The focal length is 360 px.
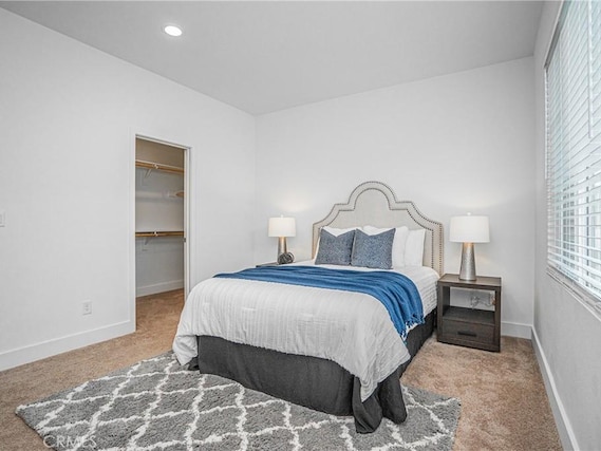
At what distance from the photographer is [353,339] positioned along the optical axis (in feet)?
6.24

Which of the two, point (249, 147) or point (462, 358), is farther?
point (249, 147)

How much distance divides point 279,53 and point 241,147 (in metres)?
1.88

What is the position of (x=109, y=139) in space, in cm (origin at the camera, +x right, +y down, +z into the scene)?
(-184, -82, 339)

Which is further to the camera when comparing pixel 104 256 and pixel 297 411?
pixel 104 256

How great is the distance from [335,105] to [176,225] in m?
3.21

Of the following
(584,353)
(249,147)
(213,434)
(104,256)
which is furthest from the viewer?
(249,147)

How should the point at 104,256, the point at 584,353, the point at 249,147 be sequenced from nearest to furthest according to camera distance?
the point at 584,353 < the point at 104,256 < the point at 249,147

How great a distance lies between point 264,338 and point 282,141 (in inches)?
135

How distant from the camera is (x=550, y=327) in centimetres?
231

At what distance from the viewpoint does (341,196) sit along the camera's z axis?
4508mm

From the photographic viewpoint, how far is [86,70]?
3.20 m

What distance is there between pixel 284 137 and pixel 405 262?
8.09ft

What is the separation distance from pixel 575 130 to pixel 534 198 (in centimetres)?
175

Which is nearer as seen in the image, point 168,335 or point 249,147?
point 168,335

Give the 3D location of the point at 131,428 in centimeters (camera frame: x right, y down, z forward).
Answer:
(-89, 106, 185)

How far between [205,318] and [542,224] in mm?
2690

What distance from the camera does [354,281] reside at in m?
2.50

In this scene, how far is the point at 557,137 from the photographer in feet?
7.57

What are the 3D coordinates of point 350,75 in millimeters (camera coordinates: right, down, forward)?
(537, -1629, 3865)

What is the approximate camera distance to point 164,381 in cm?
239

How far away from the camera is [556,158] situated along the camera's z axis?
2316 millimetres

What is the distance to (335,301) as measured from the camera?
2062 mm
